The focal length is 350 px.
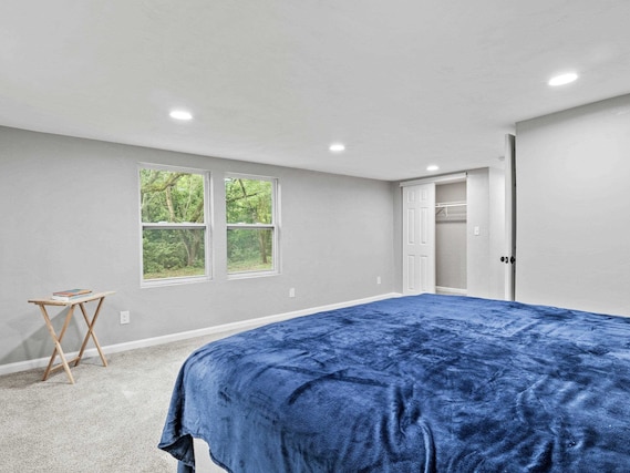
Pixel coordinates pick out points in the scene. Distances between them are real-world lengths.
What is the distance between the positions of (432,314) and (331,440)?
1.28 meters

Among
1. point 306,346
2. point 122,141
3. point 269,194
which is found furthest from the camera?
point 269,194

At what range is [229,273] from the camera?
462 centimetres

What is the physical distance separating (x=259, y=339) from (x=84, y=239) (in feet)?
9.33

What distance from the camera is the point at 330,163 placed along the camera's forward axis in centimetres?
479

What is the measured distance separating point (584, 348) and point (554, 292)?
64.4 inches

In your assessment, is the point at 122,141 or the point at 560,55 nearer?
the point at 560,55

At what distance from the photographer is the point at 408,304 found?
230cm

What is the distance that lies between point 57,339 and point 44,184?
4.65 feet

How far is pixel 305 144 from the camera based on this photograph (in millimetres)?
3795

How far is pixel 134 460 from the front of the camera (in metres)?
1.94

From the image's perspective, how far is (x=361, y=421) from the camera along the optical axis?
91 cm

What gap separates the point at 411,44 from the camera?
5.93 ft

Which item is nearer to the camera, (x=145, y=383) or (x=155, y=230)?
(x=145, y=383)

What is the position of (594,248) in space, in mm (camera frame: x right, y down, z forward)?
(2088, 91, 2579)

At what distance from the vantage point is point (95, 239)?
3.62 m

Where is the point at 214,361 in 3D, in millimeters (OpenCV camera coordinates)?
(-400, 499, 1431)

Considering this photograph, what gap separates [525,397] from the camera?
0.97 metres

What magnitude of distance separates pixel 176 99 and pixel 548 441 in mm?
2736

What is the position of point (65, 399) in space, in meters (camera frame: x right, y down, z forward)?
(-1.82, 1.19, 2.67)

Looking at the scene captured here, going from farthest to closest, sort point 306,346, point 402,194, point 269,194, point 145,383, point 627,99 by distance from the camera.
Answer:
1. point 402,194
2. point 269,194
3. point 145,383
4. point 627,99
5. point 306,346

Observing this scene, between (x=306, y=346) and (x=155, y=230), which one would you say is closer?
(x=306, y=346)

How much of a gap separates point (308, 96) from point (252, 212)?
2.54 meters
